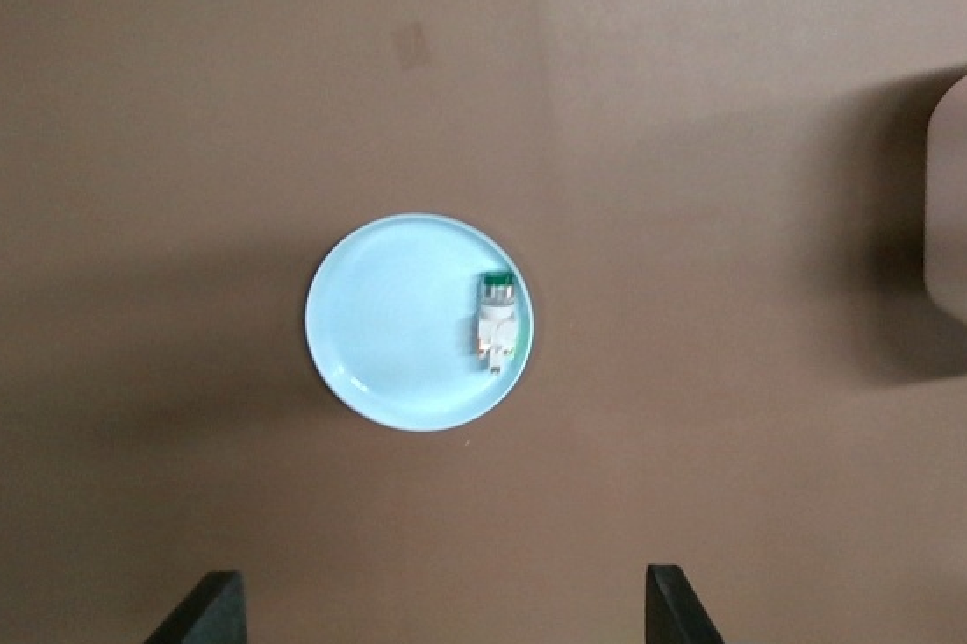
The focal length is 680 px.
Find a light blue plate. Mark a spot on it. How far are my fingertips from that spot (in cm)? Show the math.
Where the fingertips would meet: at (449, 584), depth ≈ 16.4 cm
Light blue plate: at (393, 292), depth ≈ 55.9 cm
Ahead = object depth − fingertip depth = 55.9 − 16.4 = 39.5 cm
Right of the fingertips ≈ -7.0 cm
Down from the fingertips ≈ -9.1 cm
Total distance = √(ahead² + right² + down²) = √(39.5² + (-7.0)² + (-9.1)²) = 41.1 cm
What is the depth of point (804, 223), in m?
0.55
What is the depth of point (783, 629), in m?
0.67
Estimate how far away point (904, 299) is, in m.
0.57
